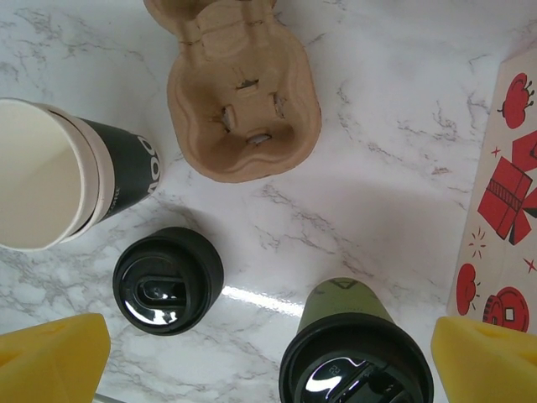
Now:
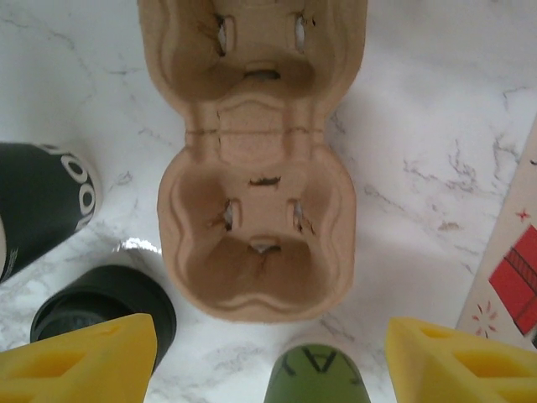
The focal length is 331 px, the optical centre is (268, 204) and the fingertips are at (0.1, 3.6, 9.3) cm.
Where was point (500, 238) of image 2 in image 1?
[482, 175]
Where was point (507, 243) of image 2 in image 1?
[487, 177]
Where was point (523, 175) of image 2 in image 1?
[493, 121]
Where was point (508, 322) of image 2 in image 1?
[493, 236]
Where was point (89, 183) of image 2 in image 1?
[156, 157]
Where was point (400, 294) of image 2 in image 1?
[406, 232]
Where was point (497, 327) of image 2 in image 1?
[486, 243]
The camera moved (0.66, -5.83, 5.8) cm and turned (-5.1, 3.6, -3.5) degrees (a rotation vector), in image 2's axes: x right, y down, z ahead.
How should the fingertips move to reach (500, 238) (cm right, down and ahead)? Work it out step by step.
Match in image 1: (482, 175)
Lens distortion: small
Without the rotation = (482, 175) rotated by (5.1, -3.6, 3.5) degrees = (458, 159)
Shift in y = 159 − 238 = -79 px
Pixels from centre = 159 − 204 = -45 px
Depth = (focal length × move down − pixels from centre × move ahead) ÷ shift = (331 × (-5.83) − (-45) × 5.8) ÷ (-79) = (-1929.73 − (-261)) ÷ (-79) = -1668.73 ÷ (-79) = 21.1 cm
Right of the camera ≈ 15.0 cm
Down from the camera ≈ 2.2 cm
Offset = (right, down, depth) − fingertips = (15.0, 2.2, 21.1) − (0.1, 3.6, 9.3) = (14.9, -1.4, 11.8) cm
Would closing now pinch that exact spot? no
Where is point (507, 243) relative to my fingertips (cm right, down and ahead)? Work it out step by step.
Match in image 1: (487, 177)
Lens distortion: small
Without the rotation = (487, 177) rotated by (5.1, -3.6, 3.5) degrees = (462, 161)
Shift in y = 161 − 243 = -82 px
Pixels from centre = 161 − 204 = -43 px
Depth = (focal length × move down − pixels from centre × move ahead) ÷ shift = (331 × (-5.83) − (-43) × 5.8) ÷ (-82) = (-1929.73 − (-249.4)) ÷ (-82) = -1680.33 ÷ (-82) = 20.5 cm
Right of the camera ≈ 15.0 cm
Down from the camera ≈ 2.5 cm
Offset = (right, down, depth) − fingertips = (15.0, 2.5, 20.5) − (0.1, 3.6, 9.3) = (14.9, -1.1, 11.2) cm
Would closing now pinch that exact spot? no
